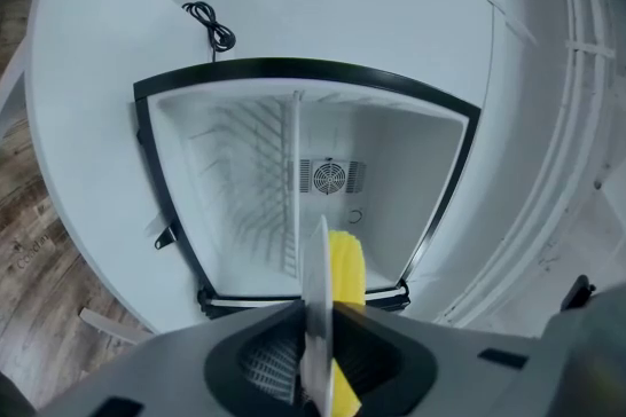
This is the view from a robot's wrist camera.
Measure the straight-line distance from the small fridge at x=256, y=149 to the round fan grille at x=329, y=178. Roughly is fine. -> 19 cm
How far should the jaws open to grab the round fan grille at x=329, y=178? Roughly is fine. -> 8 cm
